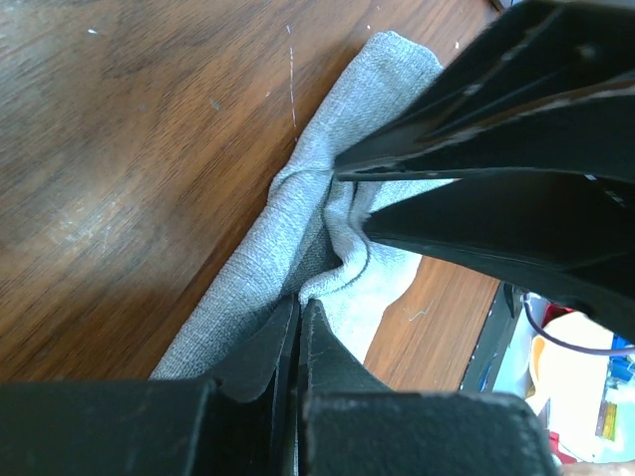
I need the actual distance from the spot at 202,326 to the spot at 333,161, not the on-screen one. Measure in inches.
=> Approx. 2.9 inches.
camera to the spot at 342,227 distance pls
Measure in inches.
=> Approx. 5.8 inches.
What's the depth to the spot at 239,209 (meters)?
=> Approx. 0.130 meters.
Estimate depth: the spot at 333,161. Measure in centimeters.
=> Approx. 14.7 centimeters.
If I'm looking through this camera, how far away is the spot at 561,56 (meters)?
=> Approx. 0.102 meters.
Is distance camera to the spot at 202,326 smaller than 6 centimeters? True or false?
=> False.
